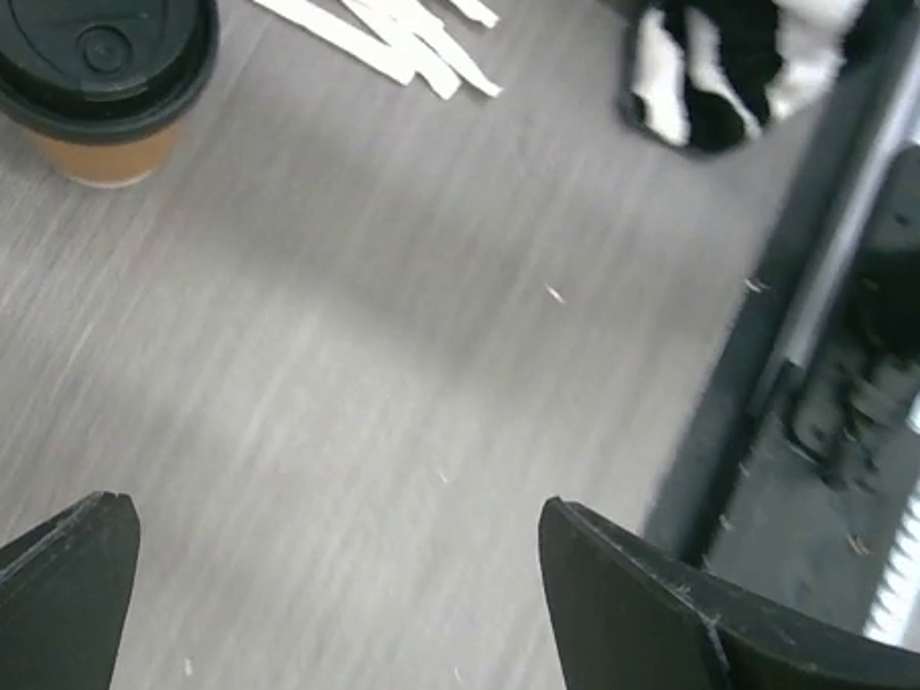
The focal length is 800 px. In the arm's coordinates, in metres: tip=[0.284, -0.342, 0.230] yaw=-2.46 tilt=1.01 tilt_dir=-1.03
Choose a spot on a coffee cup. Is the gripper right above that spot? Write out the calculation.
Coffee cup: at (82, 21)
Where the gripper would land: (234, 508)
Offset right in the image: about -0.062 m
Offset up in the image: about 0.157 m
Image right, in the arm's axes = (cos(yaw), sin(yaw)) = (cos(-2.46), sin(-2.46)) = (-0.777, -0.630)
Image up, in the arm's axes = (-sin(yaw), cos(yaw)) = (0.630, -0.777)
Move = offset right * image right + offset up * image up = -0.062 * (-0.777, -0.630) + 0.157 * (0.630, -0.777) = (0.147, -0.083) m
New position = tip + move = (0.284, -0.342) + (0.147, -0.083) = (0.431, -0.425) m
Length of the move = sqrt(0.147^2 + (-0.083)^2) = 0.169 m
Lined up (within 0.02 m)? 0.169 >= 0.02, so no
